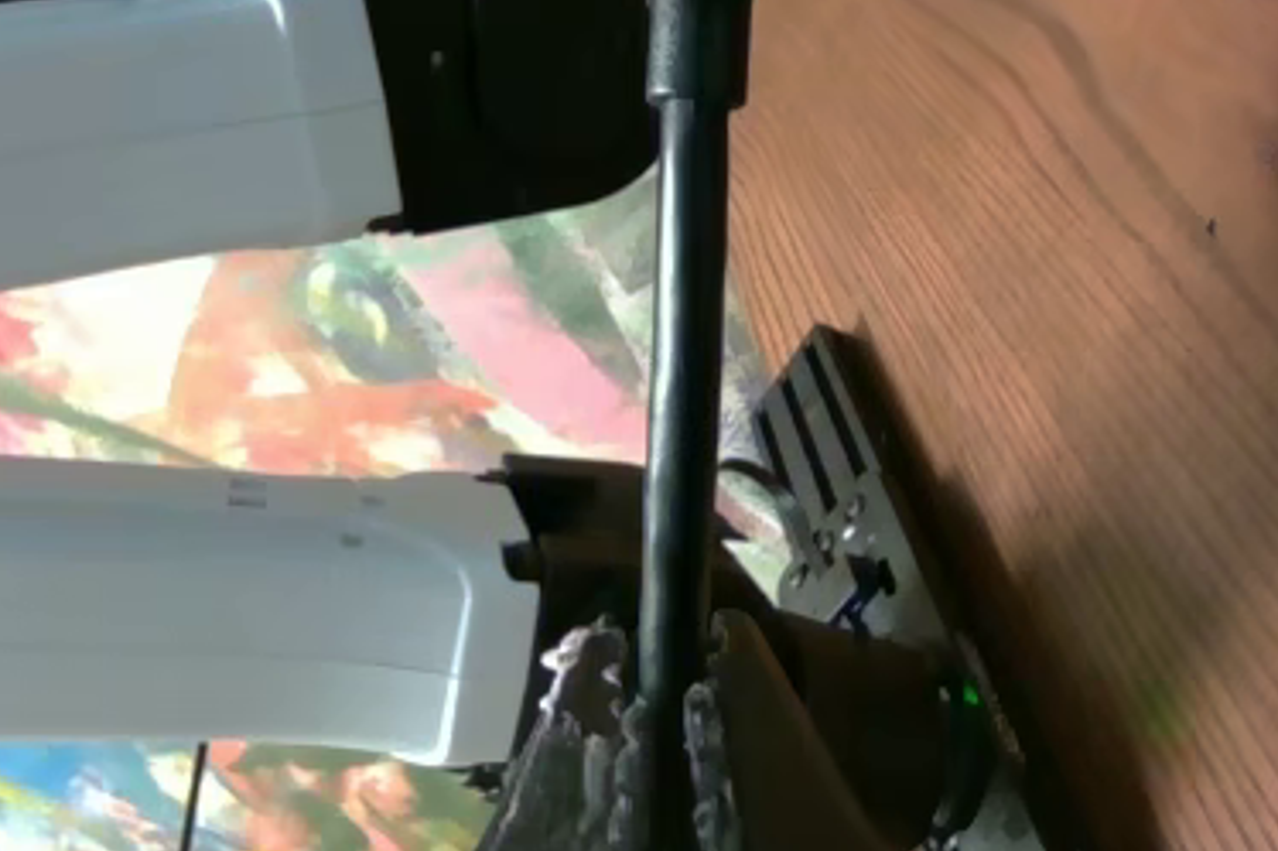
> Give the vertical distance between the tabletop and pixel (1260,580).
approx. 0 mm
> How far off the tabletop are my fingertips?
approx. 214 mm
